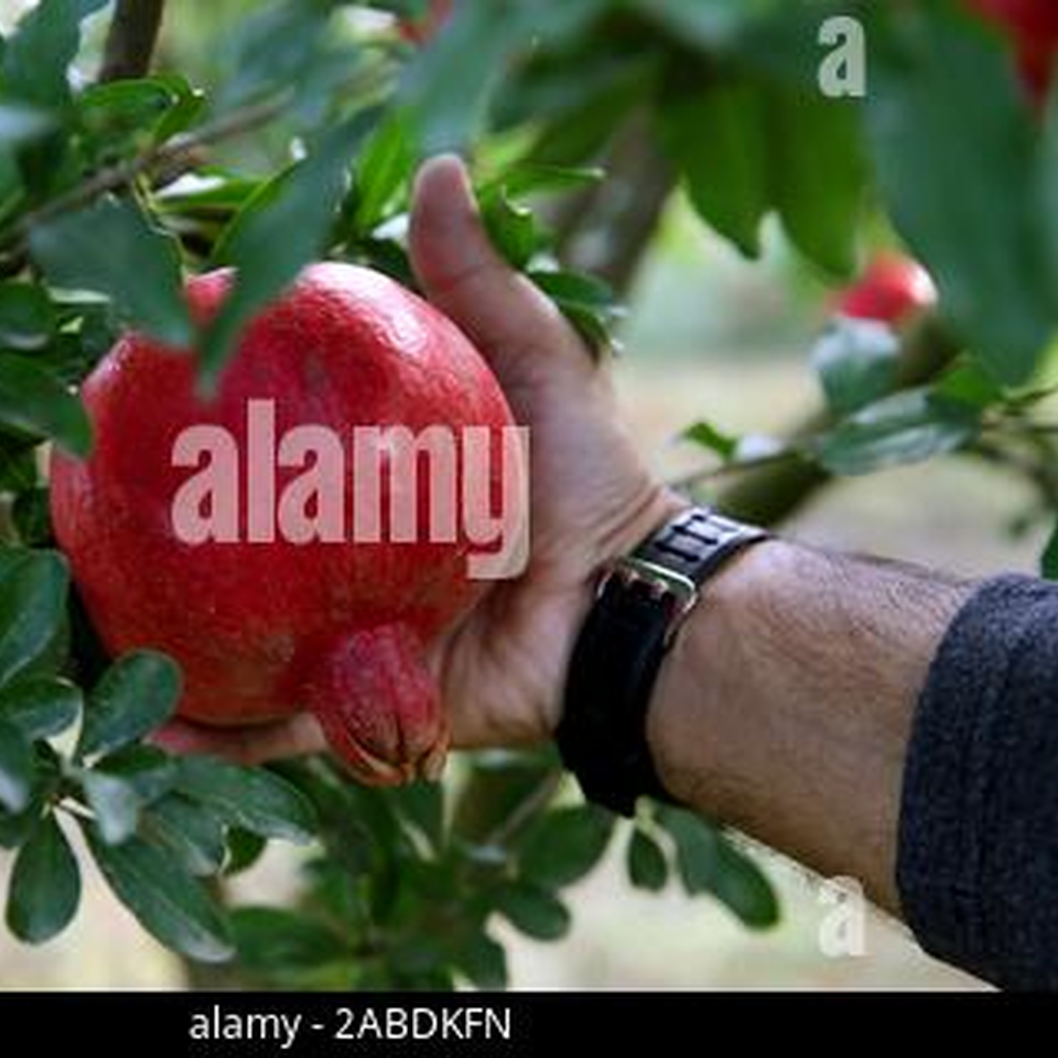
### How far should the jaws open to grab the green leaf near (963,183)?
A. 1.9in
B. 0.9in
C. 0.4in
B

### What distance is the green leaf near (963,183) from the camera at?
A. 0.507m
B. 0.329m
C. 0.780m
A

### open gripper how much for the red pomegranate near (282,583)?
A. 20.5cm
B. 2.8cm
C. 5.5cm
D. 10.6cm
D

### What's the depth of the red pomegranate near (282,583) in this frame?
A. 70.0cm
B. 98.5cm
A

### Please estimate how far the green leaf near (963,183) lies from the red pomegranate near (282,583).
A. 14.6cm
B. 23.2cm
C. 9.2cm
B

